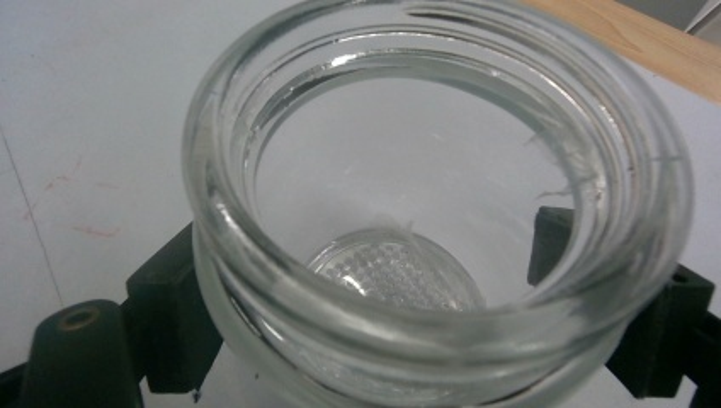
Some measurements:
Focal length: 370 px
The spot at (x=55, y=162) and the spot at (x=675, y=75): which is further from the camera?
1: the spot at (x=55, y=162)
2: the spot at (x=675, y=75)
2: the spot at (x=675, y=75)
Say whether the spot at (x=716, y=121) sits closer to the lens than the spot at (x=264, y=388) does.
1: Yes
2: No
2: No
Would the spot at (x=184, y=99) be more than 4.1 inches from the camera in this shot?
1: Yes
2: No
1: Yes
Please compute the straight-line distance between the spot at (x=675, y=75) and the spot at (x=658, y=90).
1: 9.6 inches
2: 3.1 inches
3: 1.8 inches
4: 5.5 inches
3: 1.8 inches
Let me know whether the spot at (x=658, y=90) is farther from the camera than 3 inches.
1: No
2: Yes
2: Yes
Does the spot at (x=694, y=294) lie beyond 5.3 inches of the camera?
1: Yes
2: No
2: No
